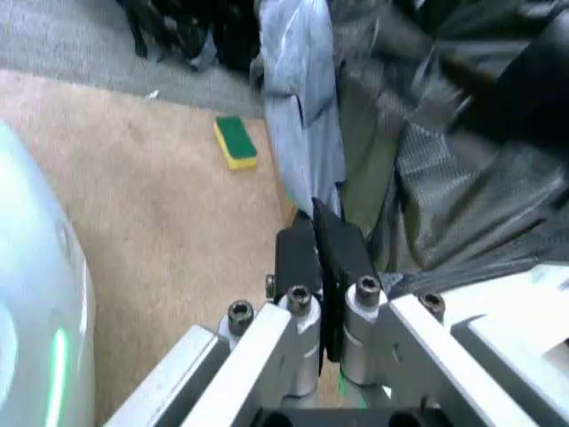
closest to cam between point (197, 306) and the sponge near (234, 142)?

point (197, 306)

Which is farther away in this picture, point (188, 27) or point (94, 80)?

point (188, 27)

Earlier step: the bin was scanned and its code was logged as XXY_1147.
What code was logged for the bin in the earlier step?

The bin's code was logged as XXY_1147.

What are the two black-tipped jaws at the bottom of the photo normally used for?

They are used for gripping and holding objects.

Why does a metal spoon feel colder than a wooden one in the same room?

Metal conducts heat away from your hand faster than wood does.

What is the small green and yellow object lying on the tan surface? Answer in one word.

Sponge

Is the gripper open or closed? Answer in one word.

Closed

